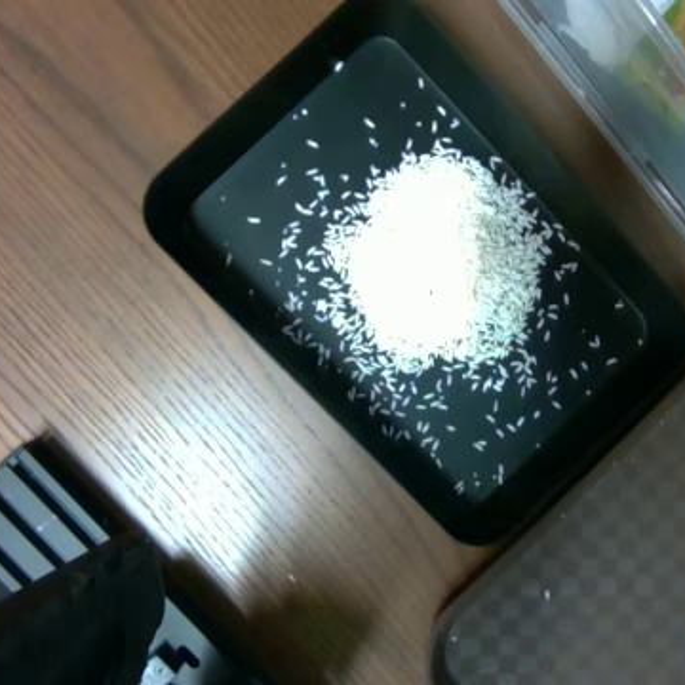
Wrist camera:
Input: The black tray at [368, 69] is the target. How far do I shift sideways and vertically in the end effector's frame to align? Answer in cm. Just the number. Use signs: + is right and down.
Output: (-4, -6)
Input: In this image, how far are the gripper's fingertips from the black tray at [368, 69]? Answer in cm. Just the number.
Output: 33
